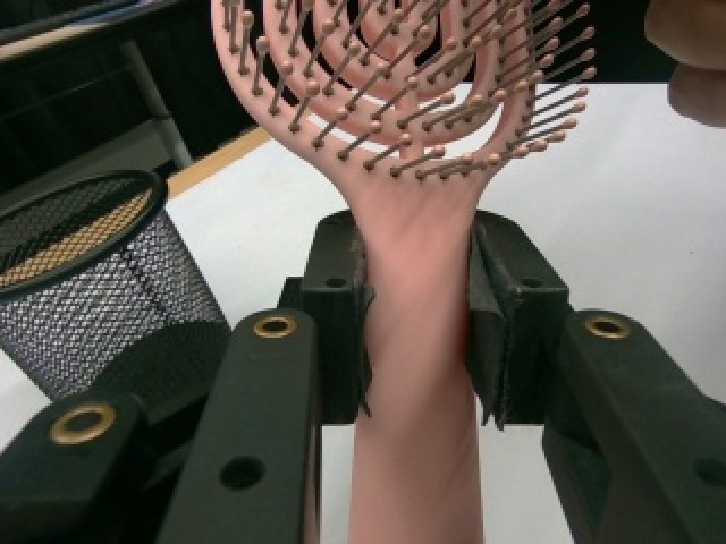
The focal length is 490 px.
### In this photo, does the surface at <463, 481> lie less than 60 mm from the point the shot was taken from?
nope

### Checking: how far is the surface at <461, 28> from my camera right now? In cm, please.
It's roughly 9.4 cm from the lens.

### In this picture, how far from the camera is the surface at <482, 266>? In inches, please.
3.8 in.

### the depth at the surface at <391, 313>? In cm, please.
9.7 cm from the camera.

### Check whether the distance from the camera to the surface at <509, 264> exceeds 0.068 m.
yep

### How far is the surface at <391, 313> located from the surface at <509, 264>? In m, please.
approx 0.025 m

